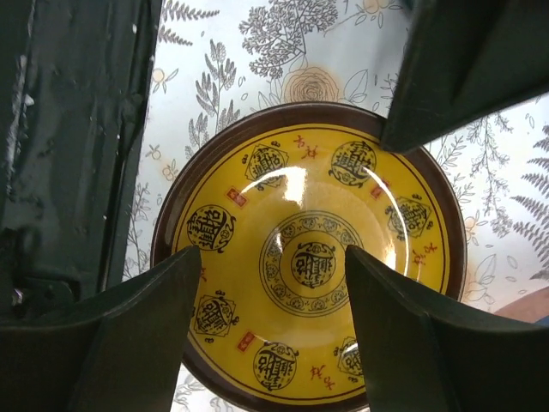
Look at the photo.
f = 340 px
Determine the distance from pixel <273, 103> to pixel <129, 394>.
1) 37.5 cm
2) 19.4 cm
2)
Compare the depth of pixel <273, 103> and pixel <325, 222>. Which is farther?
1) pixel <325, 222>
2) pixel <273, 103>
2)
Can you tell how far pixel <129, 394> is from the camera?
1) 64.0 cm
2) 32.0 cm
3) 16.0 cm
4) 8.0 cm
4)
